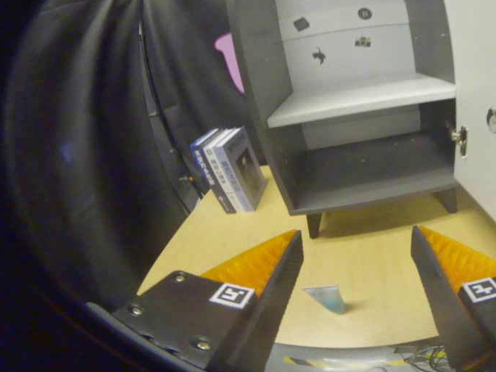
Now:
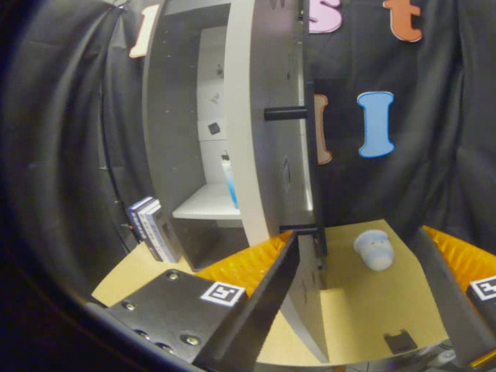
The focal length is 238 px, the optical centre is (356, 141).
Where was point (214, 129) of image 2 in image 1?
[301, 25]
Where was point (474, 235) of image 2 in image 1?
out of view
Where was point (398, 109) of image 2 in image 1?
hidden
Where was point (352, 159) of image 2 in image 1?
hidden
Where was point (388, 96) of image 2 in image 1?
hidden
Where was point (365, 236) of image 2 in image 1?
hidden
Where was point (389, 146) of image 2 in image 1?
hidden
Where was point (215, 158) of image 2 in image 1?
[304, 58]
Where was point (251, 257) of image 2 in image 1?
on the gripper
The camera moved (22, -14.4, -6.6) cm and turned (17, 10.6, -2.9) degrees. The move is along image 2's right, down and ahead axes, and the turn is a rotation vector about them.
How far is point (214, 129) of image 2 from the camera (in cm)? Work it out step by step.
In image 1: (301, 25)
Lens distortion: too large to triangulate
Estimated depth: about 68.8 cm
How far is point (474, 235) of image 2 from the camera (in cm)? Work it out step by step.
In image 1: out of view, so can't triangulate
Estimated depth: about 105.3 cm
